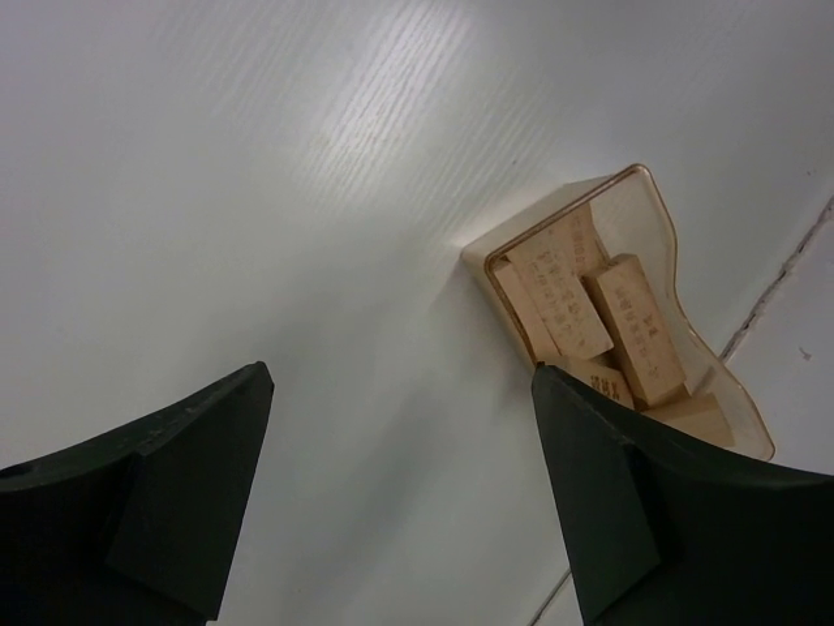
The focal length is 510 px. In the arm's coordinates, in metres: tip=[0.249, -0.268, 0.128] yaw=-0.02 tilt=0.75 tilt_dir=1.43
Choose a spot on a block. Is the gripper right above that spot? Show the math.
Block: pixel (618, 287)
Going straight down, the gripper lands at: (381, 319)
Error right in the picture ≈ 0.116 m
Error up in the picture ≈ 0.017 m
Picture right, in the arm's axes = (cos(yaw), sin(yaw)) = (cos(-0.02), sin(-0.02)) = (1.000, -0.020)
Picture up, in the arm's axes = (-sin(yaw), cos(yaw)) = (0.020, 1.000)
Move = error right × picture right + error up × picture up = 0.116 × (1.000, -0.020) + 0.017 × (0.020, 1.000) = (0.116, 0.015) m
Goal = tip + move = (0.249, -0.268) + (0.116, 0.015) = (0.365, -0.253) m
Length of the move = √(0.116² + 0.015²) = 0.117 m
Lined up (within 0.02 m)? 0.117 ≥ 0.02, so no
